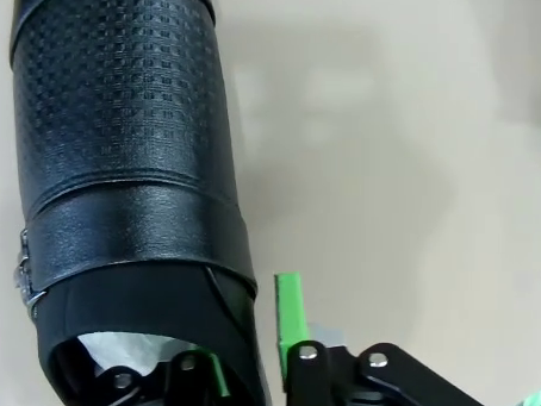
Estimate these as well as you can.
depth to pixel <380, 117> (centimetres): 18.8
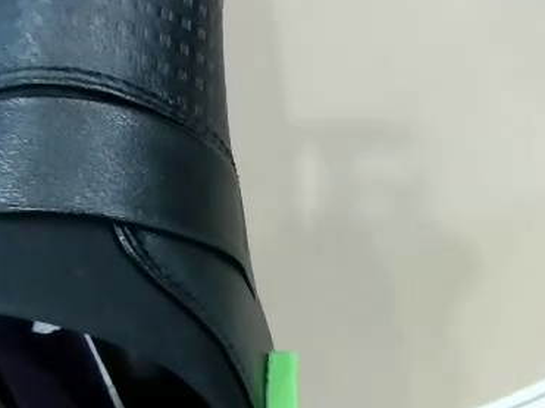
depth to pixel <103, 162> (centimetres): 8.9
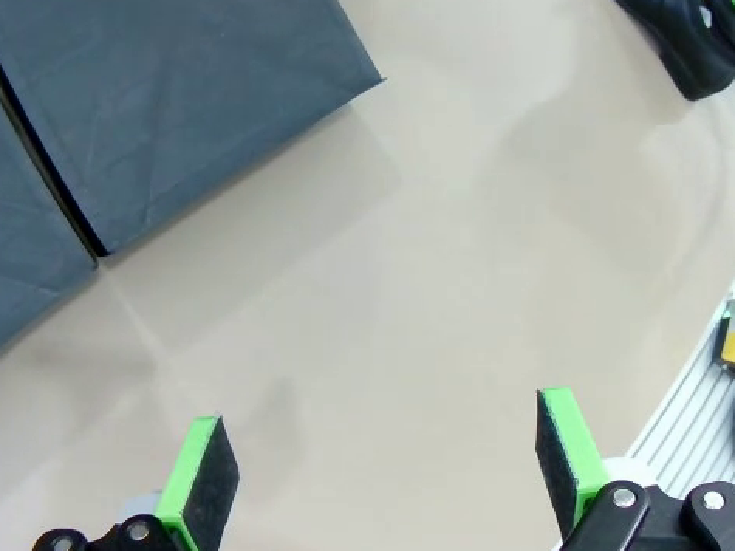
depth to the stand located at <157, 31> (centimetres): 29.3
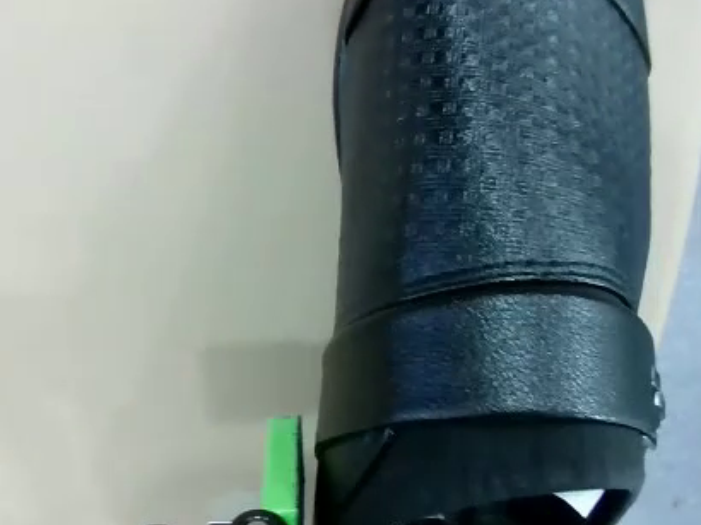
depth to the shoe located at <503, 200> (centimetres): 11.6
